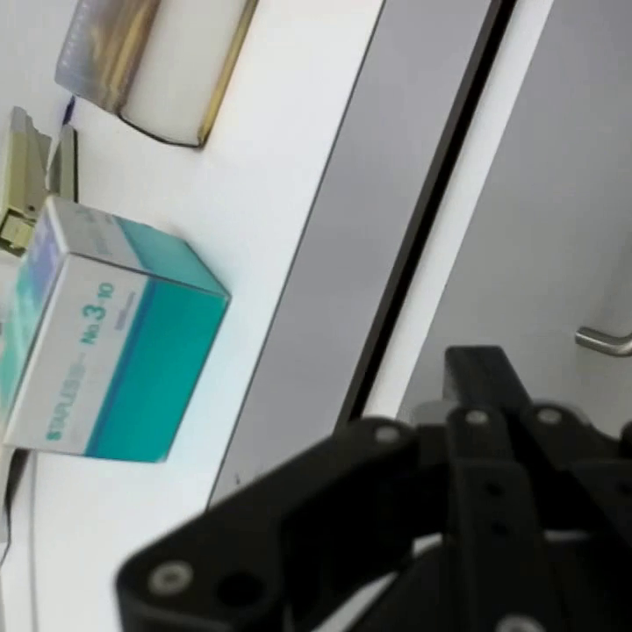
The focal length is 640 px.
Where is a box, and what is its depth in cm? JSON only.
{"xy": [118, 299], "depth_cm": 22.1}
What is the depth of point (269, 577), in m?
0.09
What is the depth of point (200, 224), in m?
0.29
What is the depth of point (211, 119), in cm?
30.4
